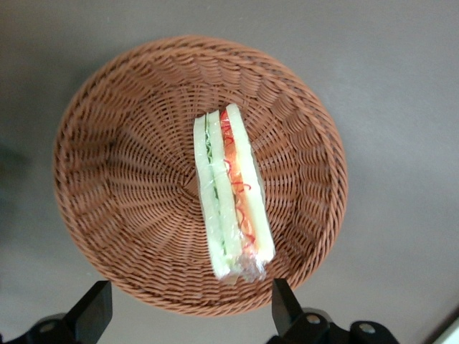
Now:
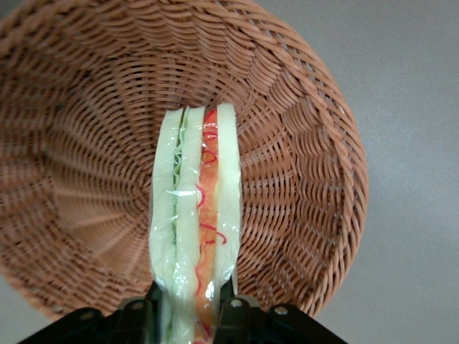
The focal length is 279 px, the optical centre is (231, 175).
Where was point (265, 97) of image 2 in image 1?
[255, 98]
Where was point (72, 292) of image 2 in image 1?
[150, 276]
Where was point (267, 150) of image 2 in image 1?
[267, 136]
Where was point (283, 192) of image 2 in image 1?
[286, 164]
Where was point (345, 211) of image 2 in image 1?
[330, 163]
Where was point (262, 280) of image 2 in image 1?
[288, 236]
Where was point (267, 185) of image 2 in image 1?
[273, 161]
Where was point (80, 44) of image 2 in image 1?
[122, 96]
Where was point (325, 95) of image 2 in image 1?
[294, 88]
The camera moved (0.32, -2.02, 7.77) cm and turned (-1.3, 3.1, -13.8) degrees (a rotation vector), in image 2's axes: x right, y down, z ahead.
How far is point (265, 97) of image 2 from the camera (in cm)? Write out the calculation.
Same point in image 1: (255, 98)
Lens distortion: small
Corrected for the turn = (255, 98) rotated by (1.3, -3.1, 13.8) degrees = (259, 98)
Disparity in x = 259 − 265 = -6 px, too small to triangulate
Depth ≈ 20.7 cm
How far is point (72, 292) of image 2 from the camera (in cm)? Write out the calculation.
Same point in image 1: (150, 276)
Lens distortion: small
Corrected for the turn = (150, 276) rotated by (1.3, -3.1, 13.8) degrees = (113, 247)
Disparity in y = 247 − 292 = -45 px
Pixels from centre = 247 − 175 = 72 px
Depth = (focal length × move down − pixels from centre × move ahead) / disparity = (279 × (-2.02) − 72 × 7.77) / (-45) = (-563.58 − 559.44) / (-45) = -1123.02 / (-45) = 25.0 cm
